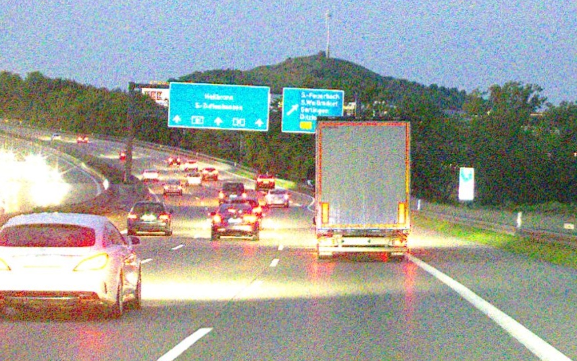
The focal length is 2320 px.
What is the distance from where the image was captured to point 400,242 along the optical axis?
6151 centimetres

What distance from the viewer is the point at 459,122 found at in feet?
201

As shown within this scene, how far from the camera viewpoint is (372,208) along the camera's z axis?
201 feet

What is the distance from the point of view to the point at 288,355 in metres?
23.5

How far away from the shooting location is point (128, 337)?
25.9m

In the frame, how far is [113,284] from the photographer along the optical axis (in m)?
29.4

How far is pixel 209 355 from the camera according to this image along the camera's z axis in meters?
23.3
